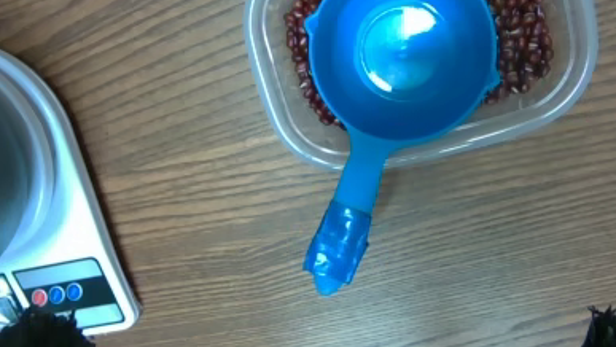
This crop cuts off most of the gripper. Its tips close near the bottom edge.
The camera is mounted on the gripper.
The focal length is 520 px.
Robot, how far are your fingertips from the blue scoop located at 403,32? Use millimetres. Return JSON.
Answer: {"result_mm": 195}
